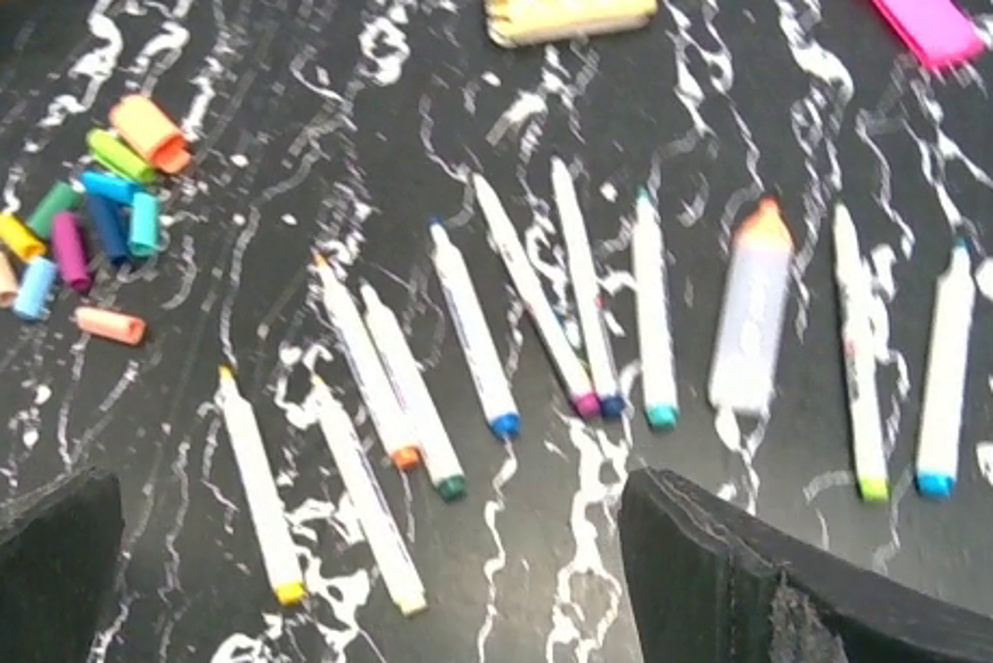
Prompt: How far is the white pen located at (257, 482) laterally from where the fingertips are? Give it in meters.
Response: 0.058m to the left

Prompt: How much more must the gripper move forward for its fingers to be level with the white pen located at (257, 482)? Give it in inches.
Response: 4.7in

